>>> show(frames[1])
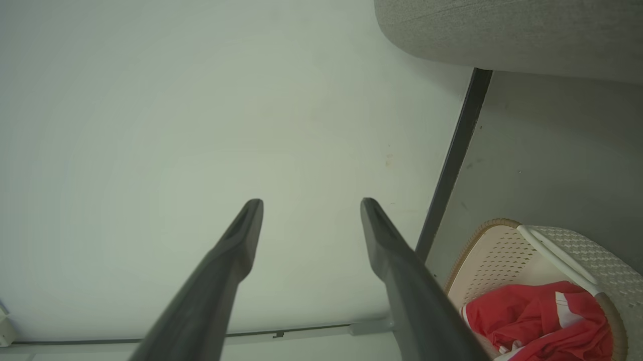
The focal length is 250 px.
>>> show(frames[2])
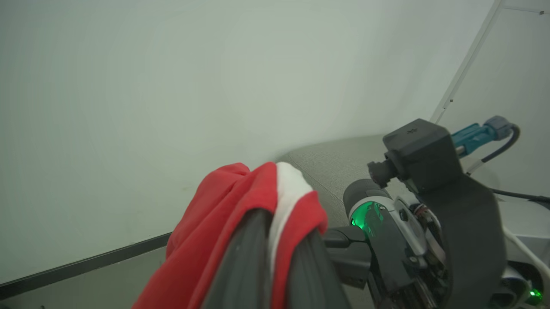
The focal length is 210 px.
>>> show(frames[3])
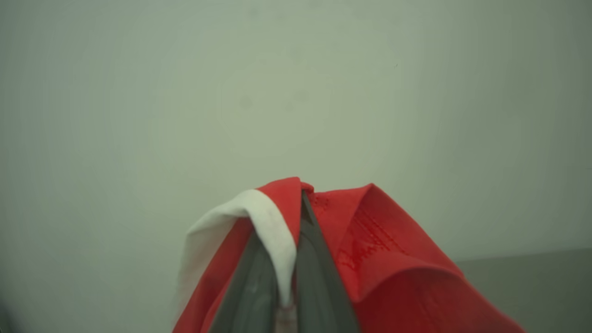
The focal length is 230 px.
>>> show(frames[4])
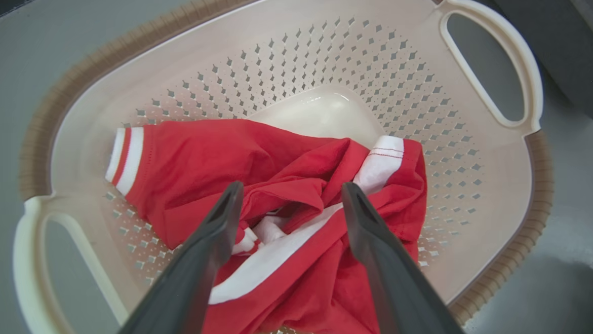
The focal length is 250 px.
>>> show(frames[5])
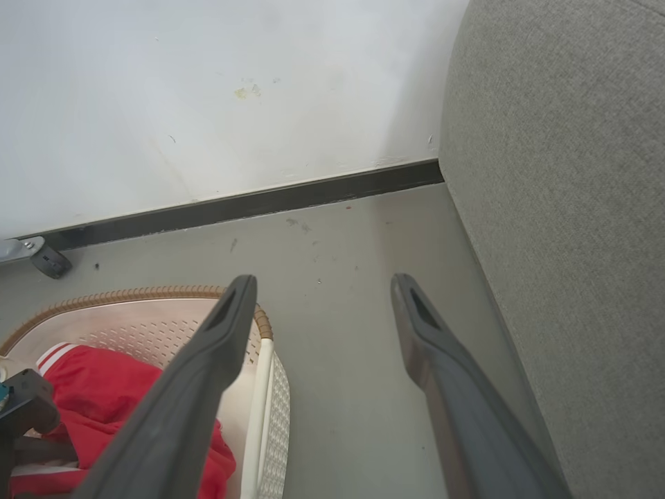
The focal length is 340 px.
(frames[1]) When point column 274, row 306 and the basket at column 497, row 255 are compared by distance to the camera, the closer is the basket at column 497, row 255.
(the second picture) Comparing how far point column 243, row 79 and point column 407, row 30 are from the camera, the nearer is point column 243, row 79.
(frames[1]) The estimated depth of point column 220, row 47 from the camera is 435 mm.
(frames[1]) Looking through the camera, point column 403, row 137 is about 578 mm away.
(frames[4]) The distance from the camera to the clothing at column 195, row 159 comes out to 182 mm.
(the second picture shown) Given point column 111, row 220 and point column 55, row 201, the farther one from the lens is point column 111, row 220.
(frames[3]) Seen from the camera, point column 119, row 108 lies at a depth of 541 mm.
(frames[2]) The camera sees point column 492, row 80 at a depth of 1159 mm.
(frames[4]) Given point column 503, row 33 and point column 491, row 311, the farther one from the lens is point column 491, row 311.
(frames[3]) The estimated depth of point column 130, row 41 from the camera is 506 mm.
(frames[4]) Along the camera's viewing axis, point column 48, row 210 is 115 mm out.
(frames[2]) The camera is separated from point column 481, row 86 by 1205 mm.
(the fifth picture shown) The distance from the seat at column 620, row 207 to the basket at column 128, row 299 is 389 mm.
